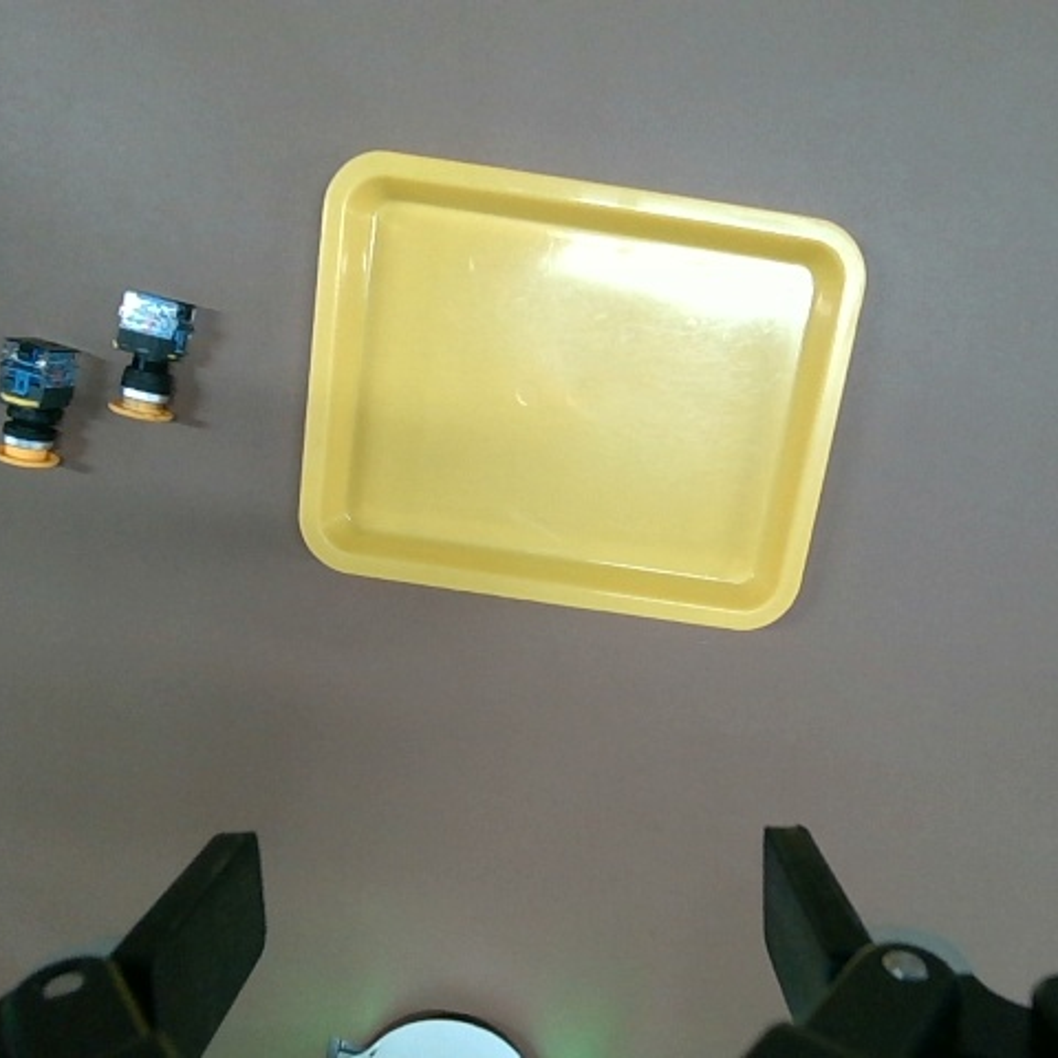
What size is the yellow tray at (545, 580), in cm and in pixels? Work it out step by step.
True size ≈ 32.9 cm
Edges: (312, 354), (833, 432)
Size in the image = √((833 − 312)² + (432 − 354)²) = 527 px
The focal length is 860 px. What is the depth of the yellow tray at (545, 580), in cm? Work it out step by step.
Distance = focal length × true size ÷ size in the image = 860 × 32.9 ÷ 527 = 53.7 cm
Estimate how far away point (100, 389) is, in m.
0.569
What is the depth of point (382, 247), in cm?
54.2
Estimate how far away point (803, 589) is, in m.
0.584
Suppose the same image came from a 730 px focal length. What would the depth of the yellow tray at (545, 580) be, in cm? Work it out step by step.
Distance = focal length × true size ÷ size in the image = 730 × 32.9 ÷ 527 = 45.6 cm
